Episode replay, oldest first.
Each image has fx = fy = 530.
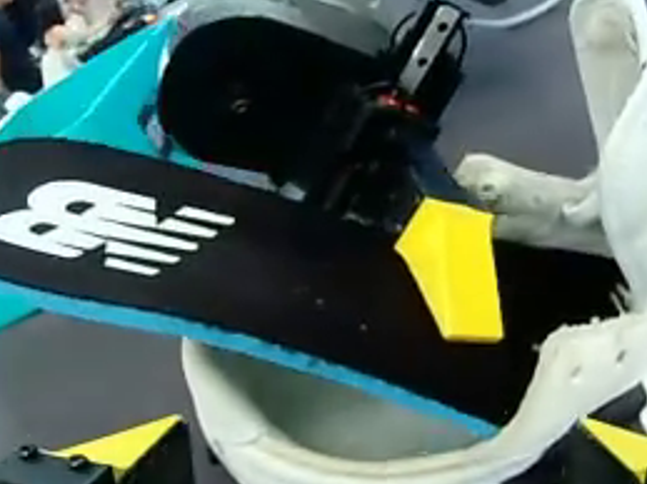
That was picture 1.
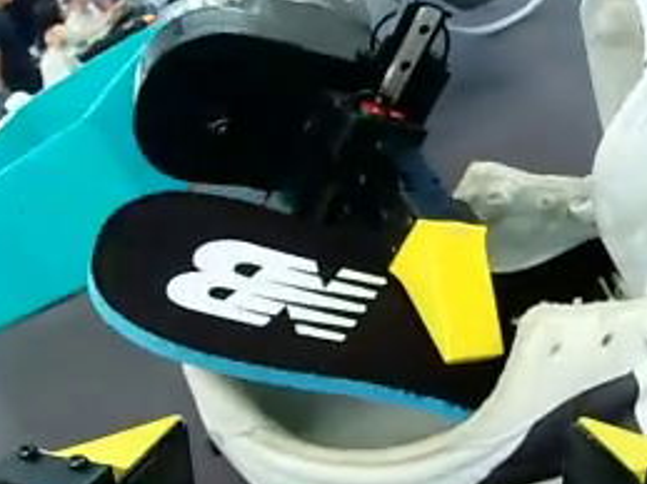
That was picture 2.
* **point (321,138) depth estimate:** 19.5cm
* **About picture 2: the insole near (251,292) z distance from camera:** 13.3cm
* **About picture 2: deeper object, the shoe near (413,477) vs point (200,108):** Point (200,108)
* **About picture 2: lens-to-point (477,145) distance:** 37.9cm
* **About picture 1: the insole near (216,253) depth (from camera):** 13.2cm
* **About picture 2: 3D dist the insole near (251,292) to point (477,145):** 29.2cm
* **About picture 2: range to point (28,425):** 35.3cm
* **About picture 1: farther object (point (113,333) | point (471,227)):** Point (113,333)
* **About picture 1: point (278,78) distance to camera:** 19.5cm
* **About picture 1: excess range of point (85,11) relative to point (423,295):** 283.2cm
